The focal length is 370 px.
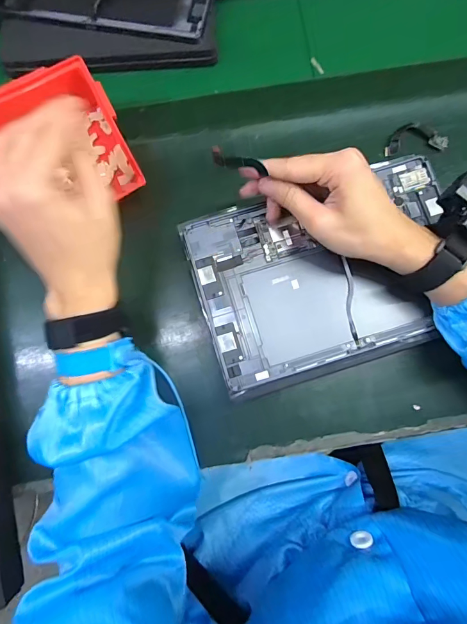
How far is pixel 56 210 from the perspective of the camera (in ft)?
0.836

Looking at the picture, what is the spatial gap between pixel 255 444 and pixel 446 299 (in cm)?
21.6

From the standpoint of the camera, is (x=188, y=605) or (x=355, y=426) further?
(x=188, y=605)

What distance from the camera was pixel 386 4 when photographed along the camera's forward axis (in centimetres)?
52.6

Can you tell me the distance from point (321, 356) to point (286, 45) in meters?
0.369

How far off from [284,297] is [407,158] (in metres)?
0.193

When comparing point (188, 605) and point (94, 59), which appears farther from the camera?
point (188, 605)

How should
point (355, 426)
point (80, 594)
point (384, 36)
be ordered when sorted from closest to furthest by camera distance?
point (80, 594)
point (355, 426)
point (384, 36)

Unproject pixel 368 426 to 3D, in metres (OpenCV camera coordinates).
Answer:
(0.129, 0.109, 0.360)

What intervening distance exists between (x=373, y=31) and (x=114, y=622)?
753 millimetres

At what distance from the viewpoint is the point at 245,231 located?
0.369 meters

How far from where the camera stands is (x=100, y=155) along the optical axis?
400 millimetres

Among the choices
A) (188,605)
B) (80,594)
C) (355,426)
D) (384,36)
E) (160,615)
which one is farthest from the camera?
(384,36)

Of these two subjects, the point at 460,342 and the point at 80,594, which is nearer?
the point at 80,594

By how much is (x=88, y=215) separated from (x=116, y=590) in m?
0.266

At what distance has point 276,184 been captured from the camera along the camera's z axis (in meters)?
0.314

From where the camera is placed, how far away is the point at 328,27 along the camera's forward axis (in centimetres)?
55.6

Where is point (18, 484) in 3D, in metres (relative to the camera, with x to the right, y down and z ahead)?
(-0.212, 0.170, 0.375)

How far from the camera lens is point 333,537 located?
36.4 cm

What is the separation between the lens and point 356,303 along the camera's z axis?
1.177ft

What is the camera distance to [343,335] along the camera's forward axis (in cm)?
35.6

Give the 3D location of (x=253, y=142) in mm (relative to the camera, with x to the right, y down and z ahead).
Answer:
(22, -190, 410)

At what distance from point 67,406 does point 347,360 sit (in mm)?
244
